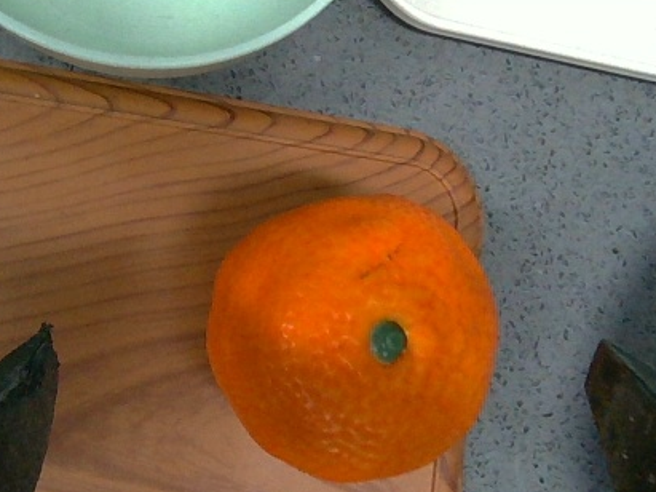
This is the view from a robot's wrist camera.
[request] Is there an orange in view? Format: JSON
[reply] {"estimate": true}
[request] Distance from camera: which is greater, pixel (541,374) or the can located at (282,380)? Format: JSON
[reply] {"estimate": null}
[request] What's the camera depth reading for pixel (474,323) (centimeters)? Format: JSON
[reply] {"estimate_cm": 14.8}
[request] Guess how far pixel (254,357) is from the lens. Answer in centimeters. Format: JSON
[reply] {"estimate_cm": 13.8}
